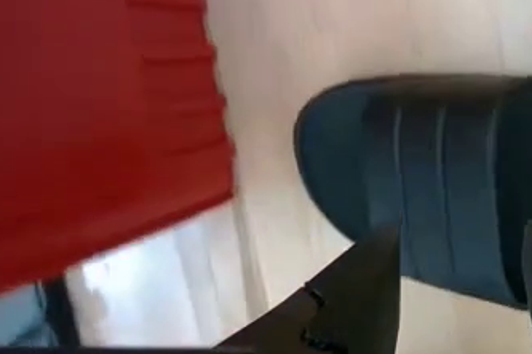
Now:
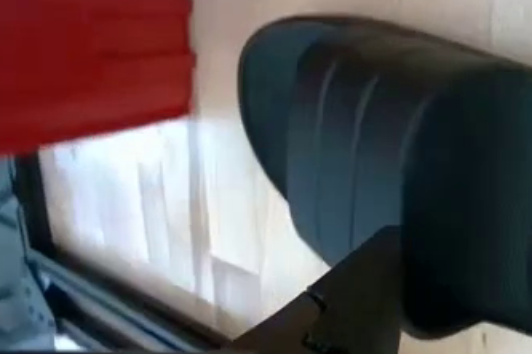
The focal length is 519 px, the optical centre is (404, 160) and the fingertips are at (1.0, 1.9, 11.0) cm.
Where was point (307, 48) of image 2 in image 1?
[368, 102]
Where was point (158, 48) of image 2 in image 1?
[203, 143]
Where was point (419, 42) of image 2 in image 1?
[458, 79]
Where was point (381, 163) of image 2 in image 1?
[469, 182]
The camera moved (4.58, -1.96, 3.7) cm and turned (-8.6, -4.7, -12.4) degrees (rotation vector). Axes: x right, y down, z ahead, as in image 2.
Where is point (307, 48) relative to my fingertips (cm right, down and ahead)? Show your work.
Same point in image 1: (368, 102)
Lens distortion: small
Without the rotation = (368, 102) rotated by (8.6, 4.7, 12.4) degrees = (432, 20)
Shift in x = 432 - 307 = 125 px
Pixels from centre = 432 - 404 = 28 px
Depth = (focal length × move right - pixels from centre × move ahead) / shift = (519 × 4.58 - 28 × 3.7) / 125 = (2377.02 - 103.6) / 125 = 2273.42 / 125 = 18.2 cm
Right of the camera = (x - centre x) × depth / focal length = (307 - 404) × 18.2 / 519 = -3.4 cm
Down from the camera = (y - centre y) × depth / focal length = (48 - 160) × 18.2 / 519 = -3.9 cm
Offset = (right, down, depth) - fingertips = (-3.4, -3.9, 18.2) - (1.0, 1.9, 11.0) = (-4.4, -5.8, 7.2) cm
Is that point where the fingertips would close? no
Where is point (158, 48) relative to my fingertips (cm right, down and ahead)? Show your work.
Same point in image 1: (203, 143)
Lens distortion: small
Without the rotation = (203, 143) rotated by (8.6, 4.7, 12.4) degrees = (263, 28)
Shift in x = 263 - 158 = 105 px
Pixels from centre = 263 - 404 = -141 px
Depth = (focal length × move right - pixels from centre × move ahead) / shift = (519 × 4.58 - (-141) × 3.7) / 105 = (2377.02 - (-521.7)) / 105 = 2898.72 / 105 = 27.6 cm
Right of the camera = (x - centre x) × depth / focal length = (158 - 404) × 27.6 / 519 = -13.1 cm
Down from the camera = (y - centre y) × depth / focal length = (48 - 160) × 27.6 / 519 = -6.0 cm
Offset = (right, down, depth) - fingertips = (-13.1, -6.0, 27.6) - (1.0, 1.9, 11.0) = (-14.1, -7.9, 16.6) cm
Is that point where the fingertips would close? no
